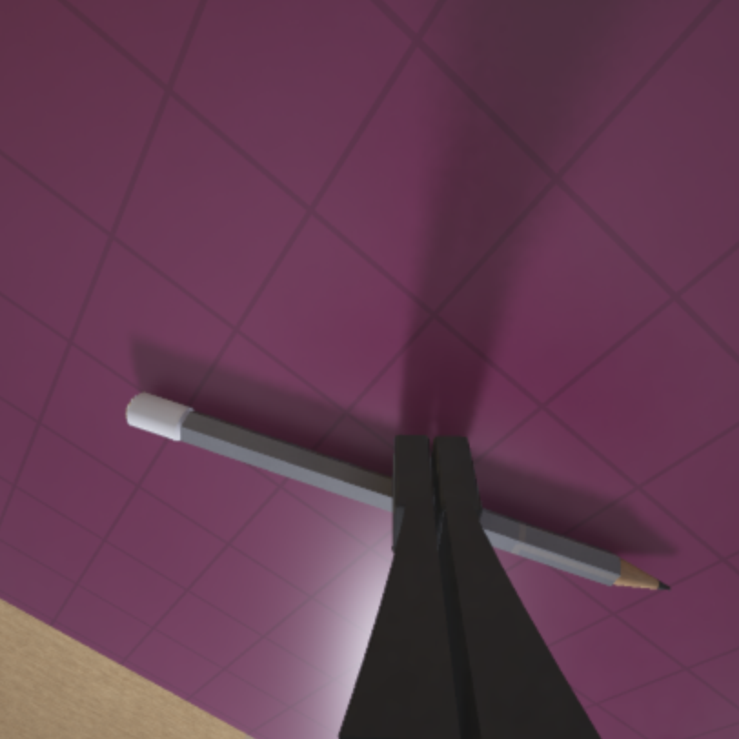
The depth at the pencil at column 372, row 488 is 0.098 m.
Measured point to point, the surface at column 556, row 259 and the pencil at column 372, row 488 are 0.063 m apart.
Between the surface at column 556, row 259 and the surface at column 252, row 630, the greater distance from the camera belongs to the surface at column 252, row 630.
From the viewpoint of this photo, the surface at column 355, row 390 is 0.097 m away.
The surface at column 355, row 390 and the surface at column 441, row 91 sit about 0.059 m from each other.
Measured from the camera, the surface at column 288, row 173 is 0.081 m away.
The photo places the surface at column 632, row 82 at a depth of 0.067 m.
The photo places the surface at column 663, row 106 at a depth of 0.067 m.
